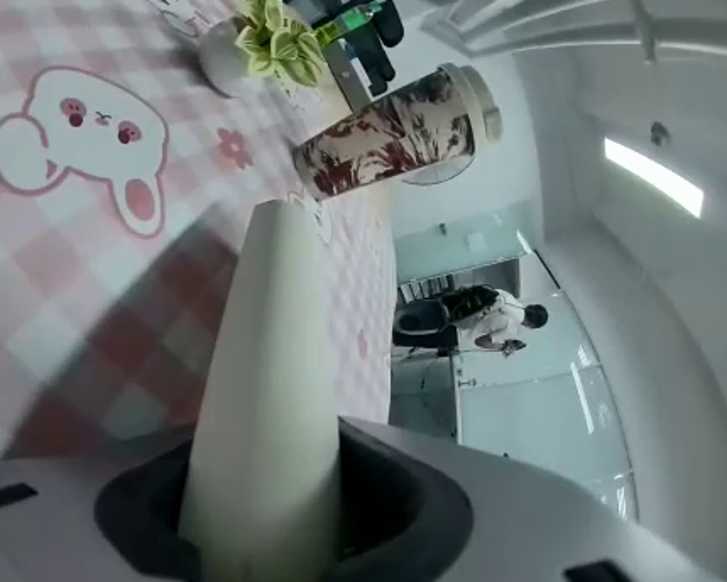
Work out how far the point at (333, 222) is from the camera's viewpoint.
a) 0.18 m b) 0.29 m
b
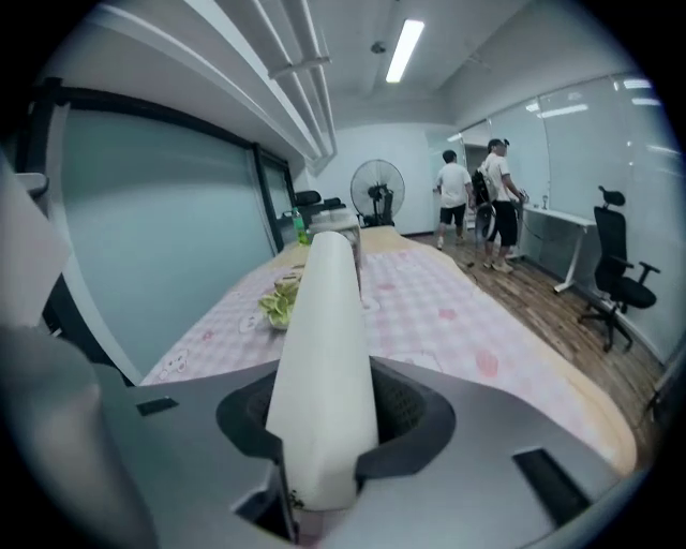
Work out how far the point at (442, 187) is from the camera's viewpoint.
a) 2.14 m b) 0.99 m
a
